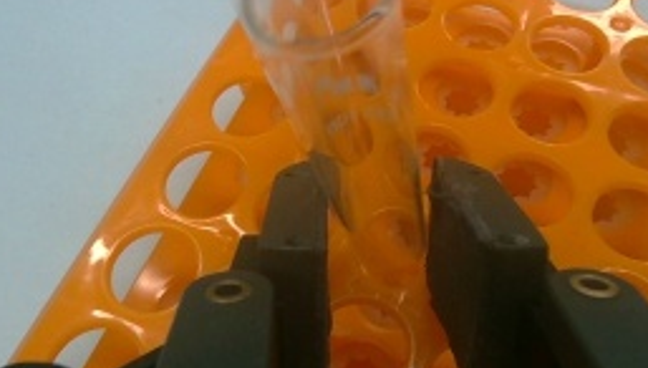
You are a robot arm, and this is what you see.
Operator: Please tell me the depth of the orange rack at pixel (591, 137) as seen from the camera. (in cm) Digits only.
Robot: 12.3
Operator: Let me check the distance from point (311, 218) to point (260, 313). (in cm) Digits only.
Robot: 2.0
Operator: Need depth of point (260, 313) from the camera. (in cm) Digits only.
Robot: 6.7
Operator: how far between the orange rack at pixel (591, 137) and point (21, 97)
(in cm) Digits only.
Robot: 19.3
